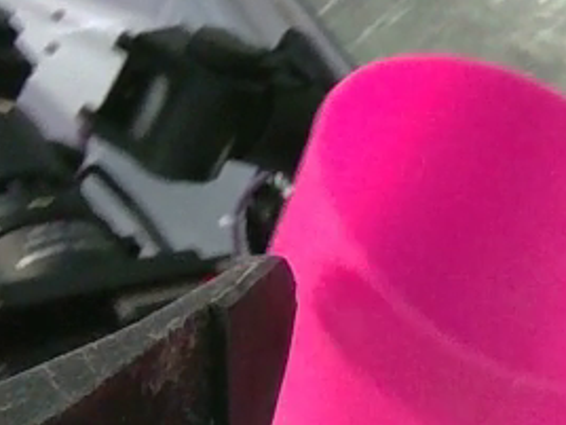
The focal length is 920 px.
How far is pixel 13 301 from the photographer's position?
0.29 metres

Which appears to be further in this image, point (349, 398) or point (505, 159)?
point (505, 159)

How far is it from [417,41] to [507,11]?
0.08 metres

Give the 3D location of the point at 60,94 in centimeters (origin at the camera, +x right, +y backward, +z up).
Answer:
(-11.3, -53.0, 6.4)

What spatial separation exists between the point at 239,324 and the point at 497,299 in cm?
9.3

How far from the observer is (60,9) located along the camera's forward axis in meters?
0.53

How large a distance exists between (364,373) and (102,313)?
15.5 cm

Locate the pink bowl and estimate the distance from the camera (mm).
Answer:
[469, 269], 204 mm

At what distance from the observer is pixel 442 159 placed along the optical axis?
199mm

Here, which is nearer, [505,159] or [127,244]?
[505,159]

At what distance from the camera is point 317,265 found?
0.531ft

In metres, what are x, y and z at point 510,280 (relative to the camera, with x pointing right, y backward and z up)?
(0.050, -0.202, -0.015)

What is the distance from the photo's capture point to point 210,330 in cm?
11.8

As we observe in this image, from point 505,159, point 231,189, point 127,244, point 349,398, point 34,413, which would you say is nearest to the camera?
point 34,413

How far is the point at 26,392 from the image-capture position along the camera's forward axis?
0.10 metres

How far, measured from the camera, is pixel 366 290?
0.15 meters

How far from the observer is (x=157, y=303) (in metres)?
0.31

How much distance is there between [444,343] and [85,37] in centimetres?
41.2
